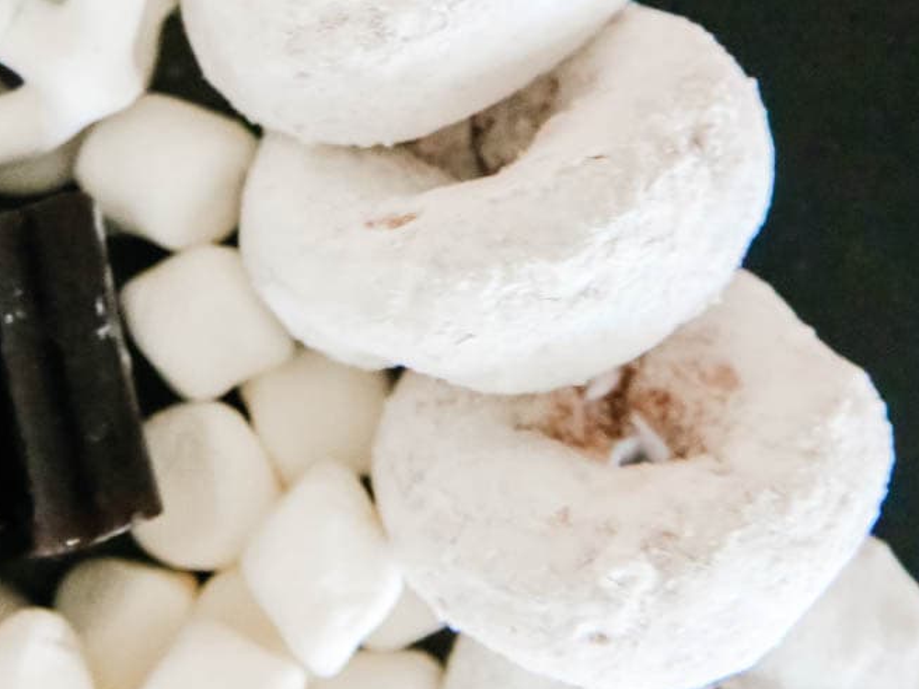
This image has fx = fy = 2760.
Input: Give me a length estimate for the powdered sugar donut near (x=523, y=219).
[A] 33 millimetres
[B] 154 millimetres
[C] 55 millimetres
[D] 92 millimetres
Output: C
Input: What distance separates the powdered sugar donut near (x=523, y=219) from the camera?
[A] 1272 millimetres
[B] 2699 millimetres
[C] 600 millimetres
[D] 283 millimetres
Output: D
